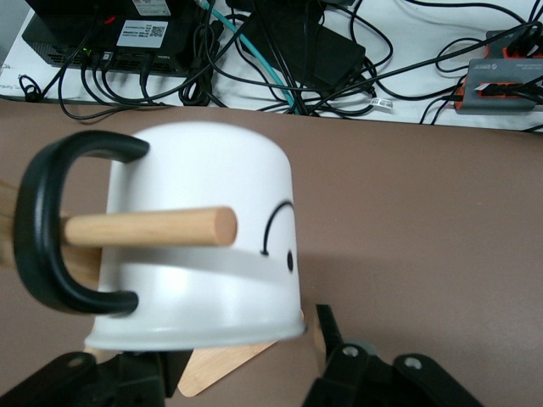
Is the surface at 215,97 at less than 200mm from the camera? no
Which of the surface at 281,191 and the surface at 316,275 is at the greater distance from the camera? the surface at 316,275
Find the distance between the surface at 316,275 and the surface at 88,192. [mm] about 334mm
How far away does the surface at 376,106 sit from the point where this was shot (mm)? about 479mm
The surface at 509,236 — depth (mm)? about 392mm
